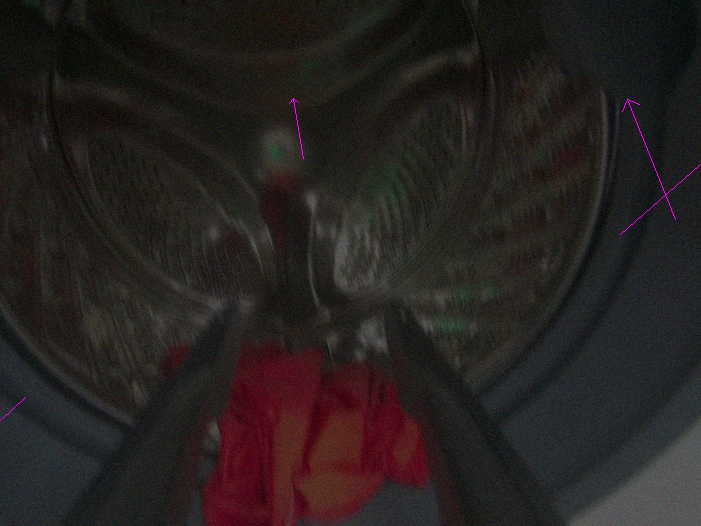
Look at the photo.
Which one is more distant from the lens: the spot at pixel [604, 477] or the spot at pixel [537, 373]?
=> The spot at pixel [537, 373].
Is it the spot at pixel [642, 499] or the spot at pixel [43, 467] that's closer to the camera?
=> The spot at pixel [43, 467].
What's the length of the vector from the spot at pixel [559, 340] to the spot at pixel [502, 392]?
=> 4.2 cm.
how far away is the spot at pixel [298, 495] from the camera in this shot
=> 18.4 cm.
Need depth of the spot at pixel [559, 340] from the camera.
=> 17.3 cm.
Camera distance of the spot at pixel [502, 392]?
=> 19.3 cm.
